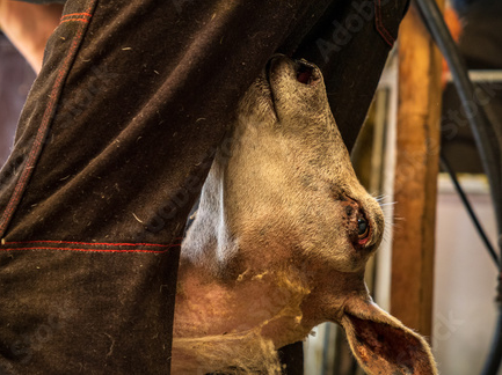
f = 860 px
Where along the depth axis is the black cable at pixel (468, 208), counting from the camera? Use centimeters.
96.1 cm
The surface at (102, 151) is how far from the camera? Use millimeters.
522 mm
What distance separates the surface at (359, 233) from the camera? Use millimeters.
586 mm
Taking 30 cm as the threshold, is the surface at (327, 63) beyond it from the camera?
yes
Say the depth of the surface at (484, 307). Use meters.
1.346 m
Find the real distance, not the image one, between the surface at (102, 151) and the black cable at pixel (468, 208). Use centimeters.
56.4 cm
